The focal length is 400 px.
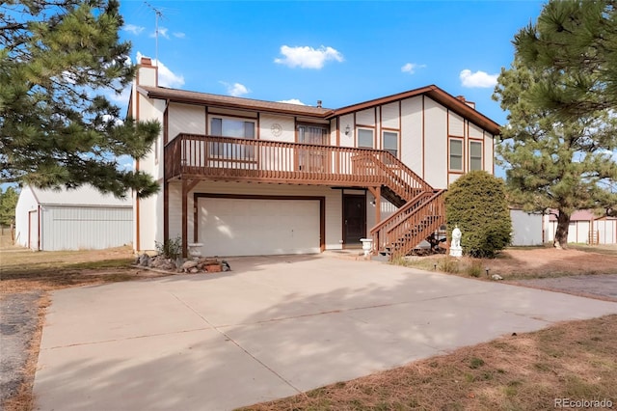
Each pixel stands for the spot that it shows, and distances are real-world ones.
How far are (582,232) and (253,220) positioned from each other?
95.2 feet

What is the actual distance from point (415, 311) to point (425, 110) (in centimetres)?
1338

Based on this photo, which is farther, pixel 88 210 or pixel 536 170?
pixel 88 210

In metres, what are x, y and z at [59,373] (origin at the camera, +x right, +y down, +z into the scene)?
(-2.19, 1.48, 3.51)

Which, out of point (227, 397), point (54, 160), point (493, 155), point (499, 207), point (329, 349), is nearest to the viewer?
point (227, 397)

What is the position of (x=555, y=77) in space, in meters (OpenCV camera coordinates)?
(2.53, -1.31, 4.07)

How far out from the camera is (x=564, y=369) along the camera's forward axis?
3660 millimetres

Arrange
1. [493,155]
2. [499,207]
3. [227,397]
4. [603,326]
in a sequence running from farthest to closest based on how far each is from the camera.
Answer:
[493,155] → [499,207] → [603,326] → [227,397]

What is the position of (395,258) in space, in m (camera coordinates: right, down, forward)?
(2.69, 1.62, 12.27)

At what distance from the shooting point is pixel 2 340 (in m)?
4.51

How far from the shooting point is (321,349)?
4188 millimetres

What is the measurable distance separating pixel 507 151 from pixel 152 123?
14.8m

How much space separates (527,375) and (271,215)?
12.4 metres

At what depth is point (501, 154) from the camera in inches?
694

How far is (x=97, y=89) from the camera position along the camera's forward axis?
898 centimetres

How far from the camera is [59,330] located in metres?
4.91

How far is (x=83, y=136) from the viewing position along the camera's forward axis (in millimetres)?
7246

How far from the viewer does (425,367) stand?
145 inches

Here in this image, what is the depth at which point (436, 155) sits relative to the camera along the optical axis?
1766cm

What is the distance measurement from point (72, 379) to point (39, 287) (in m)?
5.97

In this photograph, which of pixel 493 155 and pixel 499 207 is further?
pixel 493 155

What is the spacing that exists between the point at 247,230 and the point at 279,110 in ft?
15.2

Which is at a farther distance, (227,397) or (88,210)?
(88,210)
